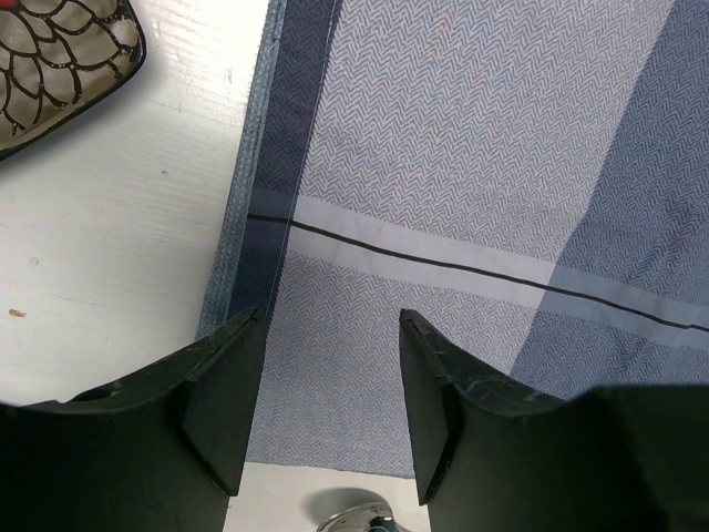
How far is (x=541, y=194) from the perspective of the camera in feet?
0.752

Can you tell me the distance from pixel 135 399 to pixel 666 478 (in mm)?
72

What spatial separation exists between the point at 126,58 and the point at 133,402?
0.141m

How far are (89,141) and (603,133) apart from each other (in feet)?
0.818

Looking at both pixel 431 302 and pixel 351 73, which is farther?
pixel 431 302

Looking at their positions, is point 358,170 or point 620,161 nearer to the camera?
point 358,170

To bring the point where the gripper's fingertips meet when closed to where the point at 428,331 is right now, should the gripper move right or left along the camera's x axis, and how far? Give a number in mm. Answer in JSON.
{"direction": "right", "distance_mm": 27}

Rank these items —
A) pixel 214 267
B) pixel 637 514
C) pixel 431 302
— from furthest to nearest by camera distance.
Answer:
pixel 431 302
pixel 214 267
pixel 637 514

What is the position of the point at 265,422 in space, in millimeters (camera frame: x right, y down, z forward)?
(-47, 88, 250)

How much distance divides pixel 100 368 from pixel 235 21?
18.2 cm

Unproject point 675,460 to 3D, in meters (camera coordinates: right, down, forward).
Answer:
(0.023, 0.013, 0.030)

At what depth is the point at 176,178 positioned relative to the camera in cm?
20.1

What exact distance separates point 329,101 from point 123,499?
0.175 m

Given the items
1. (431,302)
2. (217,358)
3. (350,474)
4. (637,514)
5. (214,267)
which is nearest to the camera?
(637,514)

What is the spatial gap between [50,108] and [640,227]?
29.7 centimetres

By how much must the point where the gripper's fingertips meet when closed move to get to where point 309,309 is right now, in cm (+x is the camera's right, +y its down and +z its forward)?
(-1.4, 0.4, 8.1)

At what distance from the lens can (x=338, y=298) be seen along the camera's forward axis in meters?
0.230

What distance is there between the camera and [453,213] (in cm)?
22.5

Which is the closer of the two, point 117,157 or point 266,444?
point 117,157

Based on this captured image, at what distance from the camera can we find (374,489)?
0.284 meters

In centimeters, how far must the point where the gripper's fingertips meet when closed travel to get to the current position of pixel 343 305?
8.3

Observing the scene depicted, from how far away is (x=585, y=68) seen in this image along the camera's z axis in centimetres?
21.1

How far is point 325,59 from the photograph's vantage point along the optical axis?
0.623 feet

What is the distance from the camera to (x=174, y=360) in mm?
97

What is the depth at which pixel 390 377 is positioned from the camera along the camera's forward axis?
9.97 inches

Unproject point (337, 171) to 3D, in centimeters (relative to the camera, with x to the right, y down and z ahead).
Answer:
(-0.4, -4.7, 20.8)

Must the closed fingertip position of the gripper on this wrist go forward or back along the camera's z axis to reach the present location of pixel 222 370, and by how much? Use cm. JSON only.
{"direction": "back", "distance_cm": 5.0}
